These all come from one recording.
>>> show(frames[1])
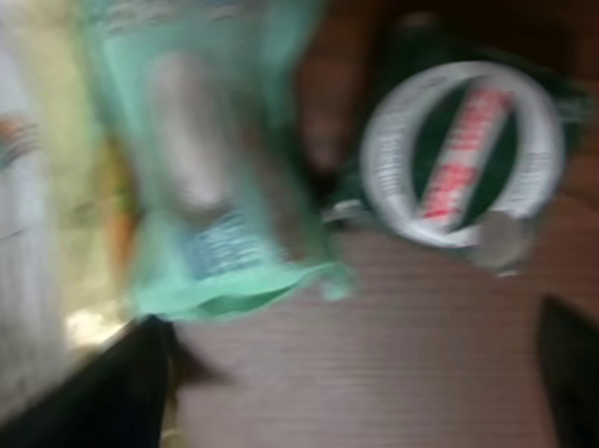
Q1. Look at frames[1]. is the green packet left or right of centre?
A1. Right.

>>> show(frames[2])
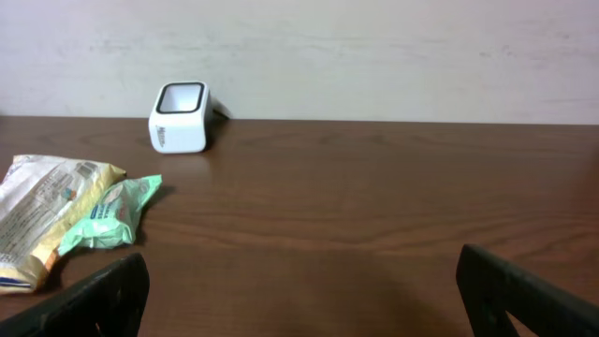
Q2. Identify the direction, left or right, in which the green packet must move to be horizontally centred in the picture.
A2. Right.

